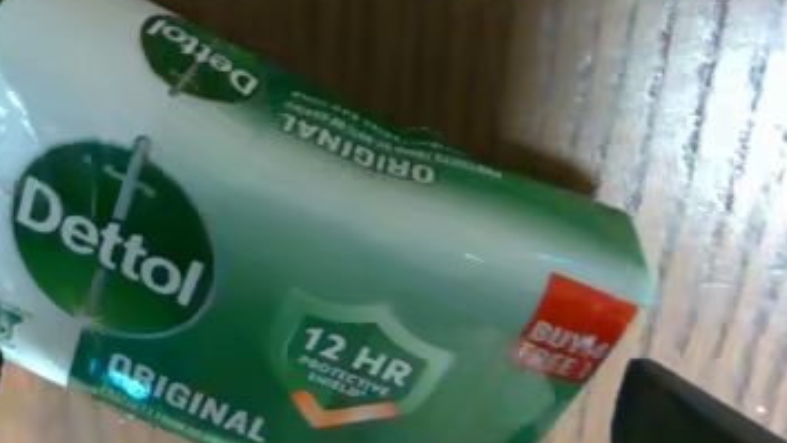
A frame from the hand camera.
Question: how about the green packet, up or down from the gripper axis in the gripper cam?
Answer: Up

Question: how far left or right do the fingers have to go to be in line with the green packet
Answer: 0.7 centimeters to the left

